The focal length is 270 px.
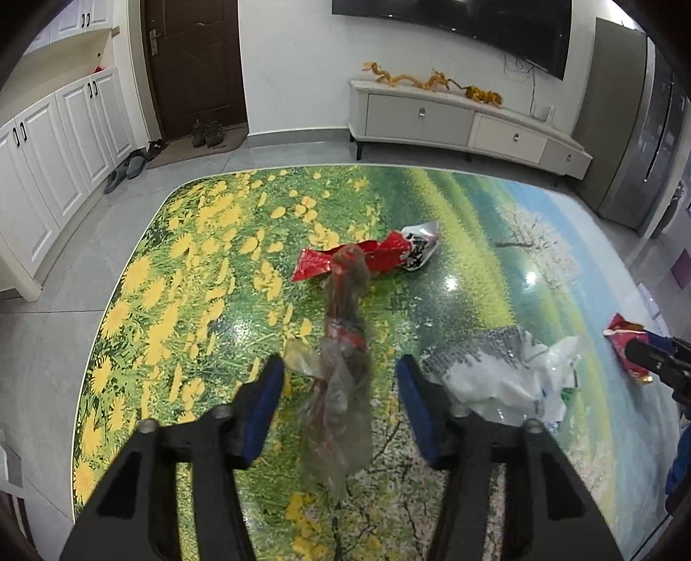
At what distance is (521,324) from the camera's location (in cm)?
15.3

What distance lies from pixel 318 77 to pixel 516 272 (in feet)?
4.932

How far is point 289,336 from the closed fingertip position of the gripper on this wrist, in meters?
0.036

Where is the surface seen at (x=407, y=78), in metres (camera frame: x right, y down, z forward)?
(0.350, -1.131, 1.045)

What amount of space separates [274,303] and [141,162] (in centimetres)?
207.4

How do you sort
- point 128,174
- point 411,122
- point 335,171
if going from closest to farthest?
point 335,171 → point 411,122 → point 128,174

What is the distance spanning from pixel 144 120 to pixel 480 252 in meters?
2.422

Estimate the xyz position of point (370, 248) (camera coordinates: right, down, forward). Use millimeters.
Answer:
(17, -25, 153)

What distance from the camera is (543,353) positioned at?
0.097m

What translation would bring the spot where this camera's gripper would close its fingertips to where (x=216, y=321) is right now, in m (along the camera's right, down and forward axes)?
(-0.078, -0.016, 0.022)

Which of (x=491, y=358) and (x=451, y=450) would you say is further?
(x=491, y=358)

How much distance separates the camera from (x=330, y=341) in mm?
126

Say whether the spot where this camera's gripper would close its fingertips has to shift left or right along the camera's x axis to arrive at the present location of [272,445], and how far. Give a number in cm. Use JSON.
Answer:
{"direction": "left", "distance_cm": 3.3}

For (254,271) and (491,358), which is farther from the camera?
(254,271)

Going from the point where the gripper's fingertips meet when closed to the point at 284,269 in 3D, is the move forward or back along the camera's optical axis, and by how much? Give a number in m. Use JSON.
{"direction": "forward", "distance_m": 0.048}

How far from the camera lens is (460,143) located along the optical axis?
1.194 meters

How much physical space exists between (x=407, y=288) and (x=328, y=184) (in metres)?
0.139

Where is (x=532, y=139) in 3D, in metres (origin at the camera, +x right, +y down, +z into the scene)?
(1.174, -0.935, 1.117)

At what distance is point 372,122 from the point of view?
3.604 ft

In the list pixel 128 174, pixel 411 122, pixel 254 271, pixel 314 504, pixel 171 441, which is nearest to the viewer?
pixel 171 441

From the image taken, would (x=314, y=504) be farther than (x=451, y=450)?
Yes

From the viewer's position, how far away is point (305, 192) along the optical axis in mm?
236

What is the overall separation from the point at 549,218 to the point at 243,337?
0.340 meters

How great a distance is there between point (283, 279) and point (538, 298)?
19.4 centimetres

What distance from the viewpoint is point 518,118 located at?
1031mm

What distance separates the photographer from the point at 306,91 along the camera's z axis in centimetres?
116.8

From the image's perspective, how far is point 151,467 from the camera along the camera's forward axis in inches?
1.77
